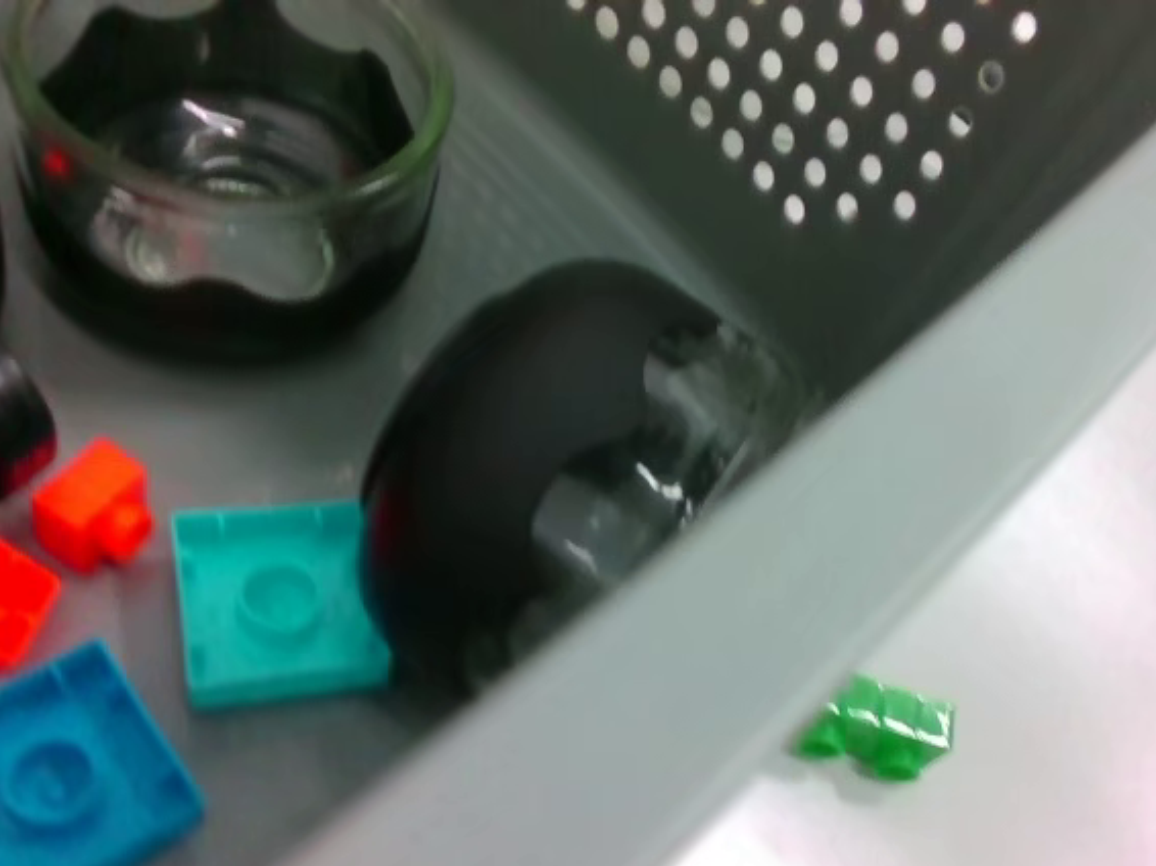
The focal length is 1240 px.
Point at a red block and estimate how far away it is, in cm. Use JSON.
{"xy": [92, 519], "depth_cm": 20.3}
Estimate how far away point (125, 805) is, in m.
0.186
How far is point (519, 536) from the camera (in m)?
0.170
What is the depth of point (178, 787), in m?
0.189
